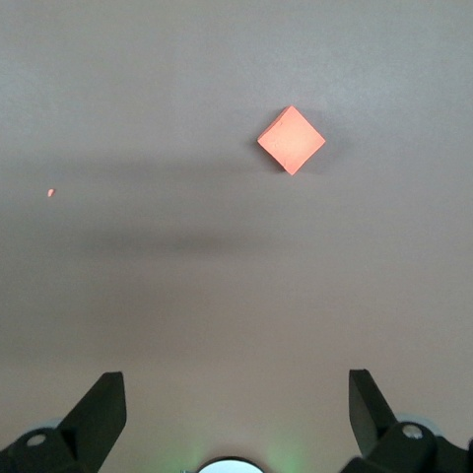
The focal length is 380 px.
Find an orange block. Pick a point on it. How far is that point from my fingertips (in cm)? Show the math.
Where the fingertips would meet: pixel (237, 376), depth ~ 16.4 cm
Orange block: pixel (292, 140), depth ~ 46.6 cm
Forward = object depth - fingertip depth = 46.6 - 16.4 = 30.2 cm
Right of the fingertips ~ 4.7 cm
Down from the fingertips ~ -17.9 cm
Straight-line distance = sqrt(forward**2 + right**2 + down**2) = sqrt(30.2**2 + 4.7**2 + (-17.9)**2) = 35.4 cm
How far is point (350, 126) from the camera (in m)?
0.52
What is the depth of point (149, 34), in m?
0.49
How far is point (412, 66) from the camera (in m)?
0.49
